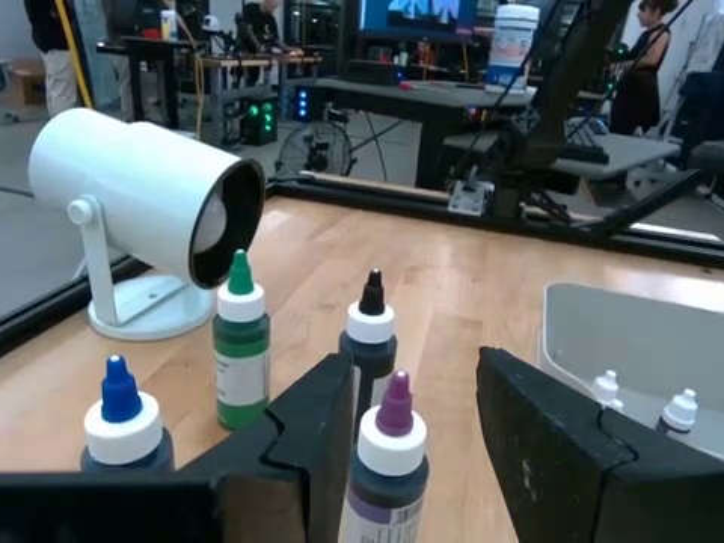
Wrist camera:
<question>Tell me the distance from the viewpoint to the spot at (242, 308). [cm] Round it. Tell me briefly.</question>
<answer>In camera coordinates, the spot at (242, 308) has a depth of 28 centimetres.</answer>
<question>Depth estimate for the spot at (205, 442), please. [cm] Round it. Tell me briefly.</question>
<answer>The camera is separated from the spot at (205, 442) by 30 centimetres.</answer>
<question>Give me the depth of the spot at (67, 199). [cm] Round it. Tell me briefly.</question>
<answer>The camera sees the spot at (67, 199) at a depth of 36 centimetres.</answer>
